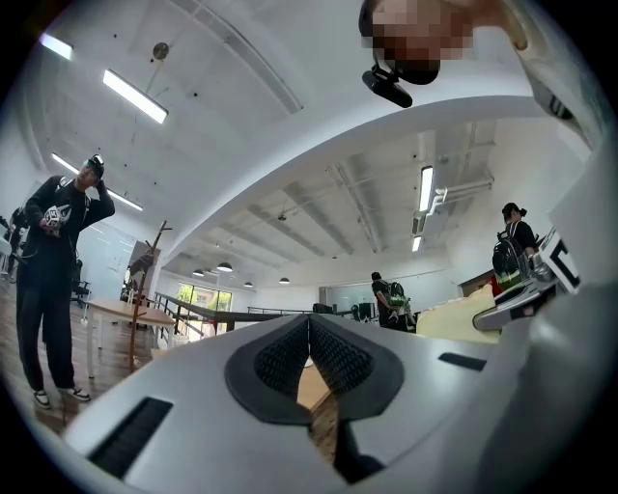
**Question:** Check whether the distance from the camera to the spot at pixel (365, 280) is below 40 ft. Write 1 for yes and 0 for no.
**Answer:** 1

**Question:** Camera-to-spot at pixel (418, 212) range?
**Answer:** 8.8 ft

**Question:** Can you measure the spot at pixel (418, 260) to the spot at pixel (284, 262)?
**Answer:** 19.1 ft

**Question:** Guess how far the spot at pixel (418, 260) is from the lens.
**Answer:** 16.0 ft

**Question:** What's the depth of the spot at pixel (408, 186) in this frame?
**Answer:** 9.0 ft

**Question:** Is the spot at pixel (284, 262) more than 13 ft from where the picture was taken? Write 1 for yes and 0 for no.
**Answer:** 1

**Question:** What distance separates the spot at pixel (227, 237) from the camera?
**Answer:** 16.9 ft

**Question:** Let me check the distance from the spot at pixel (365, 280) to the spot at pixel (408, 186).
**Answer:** 12.5 ft

